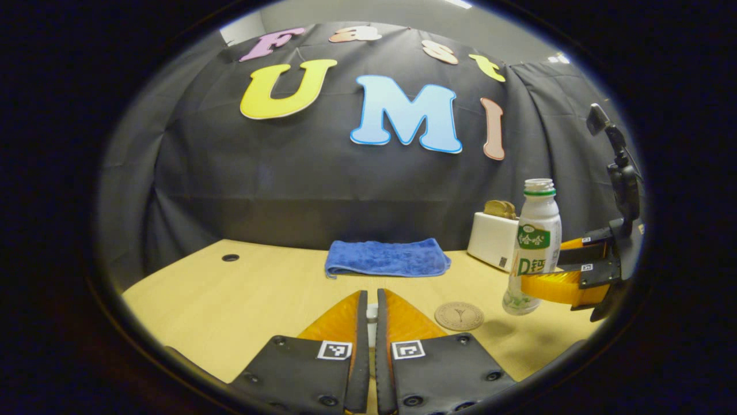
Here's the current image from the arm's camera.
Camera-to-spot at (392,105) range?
0.551 m
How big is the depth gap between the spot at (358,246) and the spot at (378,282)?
0.144 m
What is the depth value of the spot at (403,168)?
0.577 m
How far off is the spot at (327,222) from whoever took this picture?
0.583 m
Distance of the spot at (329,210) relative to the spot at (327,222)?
0.049 m
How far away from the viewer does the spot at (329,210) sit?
0.574 m
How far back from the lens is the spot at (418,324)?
0.086 m
